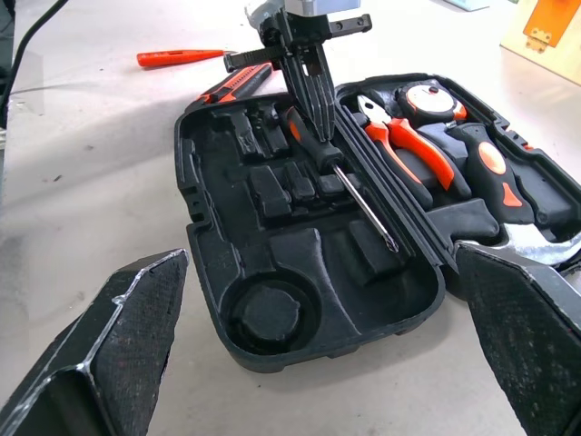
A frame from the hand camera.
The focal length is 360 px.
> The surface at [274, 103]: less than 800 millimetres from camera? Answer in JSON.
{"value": true}
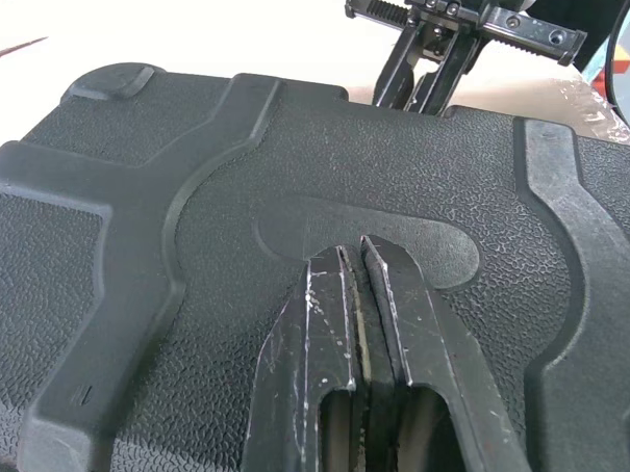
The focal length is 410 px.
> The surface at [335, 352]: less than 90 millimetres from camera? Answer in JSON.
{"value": true}
